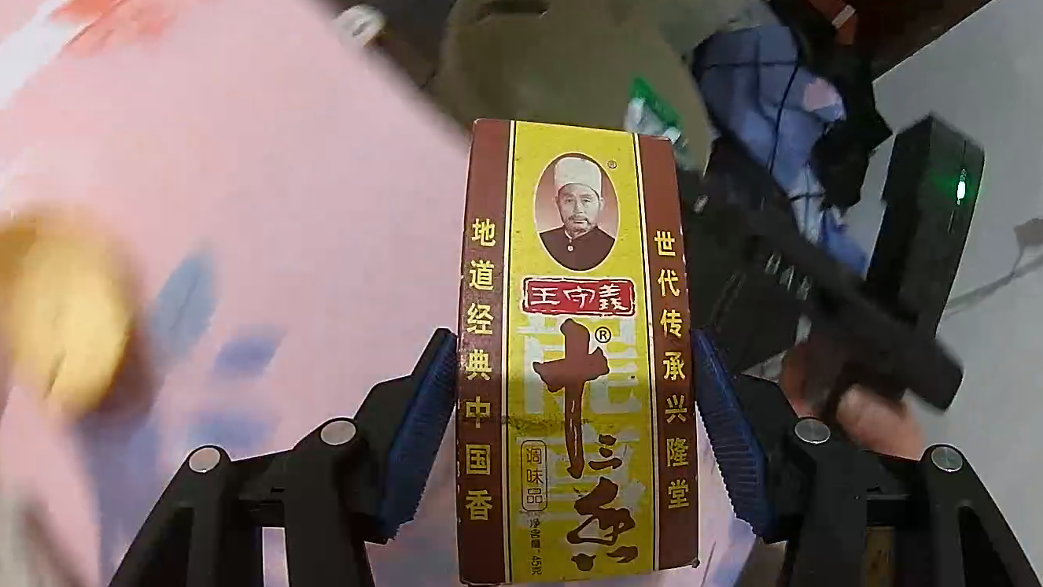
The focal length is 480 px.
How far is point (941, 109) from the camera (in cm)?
76.0
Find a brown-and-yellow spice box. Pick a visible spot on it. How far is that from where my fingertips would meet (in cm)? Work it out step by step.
Where the fingertips would meet: pixel (576, 348), depth ≈ 13.1 cm
Brown-and-yellow spice box: pixel (574, 423), depth ≈ 10.3 cm
Forward = object depth − fingertip depth = 10.3 − 13.1 = -2.8 cm
Right of the fingertips ≈ 0.0 cm
Down from the fingertips ≈ 1.1 cm
Distance = √(forward² + right² + down²) = √((-2.8)² + 0.0² + 1.1²) = 3.0 cm
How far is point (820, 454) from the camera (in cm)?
6.7
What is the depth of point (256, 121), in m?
0.185
